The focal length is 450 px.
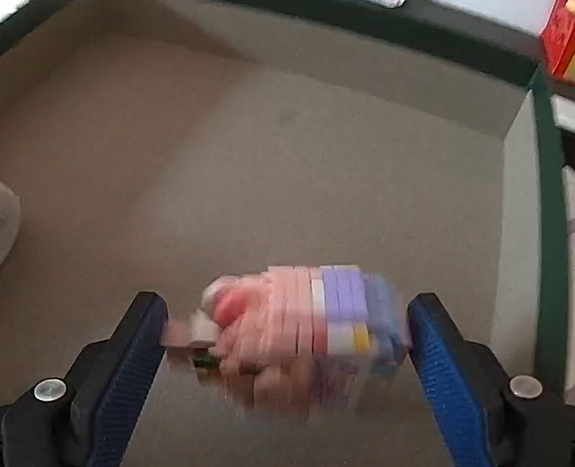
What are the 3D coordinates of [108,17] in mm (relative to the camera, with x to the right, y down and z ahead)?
(-118, -139, 254)

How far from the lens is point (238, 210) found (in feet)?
0.63

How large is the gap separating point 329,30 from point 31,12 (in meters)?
0.17

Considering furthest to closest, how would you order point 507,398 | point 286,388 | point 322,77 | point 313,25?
1. point 322,77
2. point 313,25
3. point 286,388
4. point 507,398

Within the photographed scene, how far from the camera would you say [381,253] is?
184 mm

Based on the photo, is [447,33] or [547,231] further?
[447,33]

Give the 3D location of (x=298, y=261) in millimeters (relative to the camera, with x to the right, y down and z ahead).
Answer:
(4, 11, 179)

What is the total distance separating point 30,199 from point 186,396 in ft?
0.39

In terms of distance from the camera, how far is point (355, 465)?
0.440 ft

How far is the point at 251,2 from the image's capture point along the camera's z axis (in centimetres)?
22.1

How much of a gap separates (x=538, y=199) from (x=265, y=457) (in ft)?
0.46

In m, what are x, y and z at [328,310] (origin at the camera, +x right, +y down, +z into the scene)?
(0.009, 0.018, 0.101)

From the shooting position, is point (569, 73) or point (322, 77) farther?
point (569, 73)

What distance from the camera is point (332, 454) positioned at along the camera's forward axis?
0.14 metres

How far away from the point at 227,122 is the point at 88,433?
182 millimetres

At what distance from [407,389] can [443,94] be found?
0.508 ft

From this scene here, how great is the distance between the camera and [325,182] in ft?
0.67

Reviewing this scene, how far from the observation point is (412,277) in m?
0.18

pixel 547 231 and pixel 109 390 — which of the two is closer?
pixel 109 390

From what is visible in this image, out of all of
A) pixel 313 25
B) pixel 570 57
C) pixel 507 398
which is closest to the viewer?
pixel 507 398

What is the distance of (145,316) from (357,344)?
0.157ft

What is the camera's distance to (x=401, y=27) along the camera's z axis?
204 mm

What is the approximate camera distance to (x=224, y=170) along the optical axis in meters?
0.20
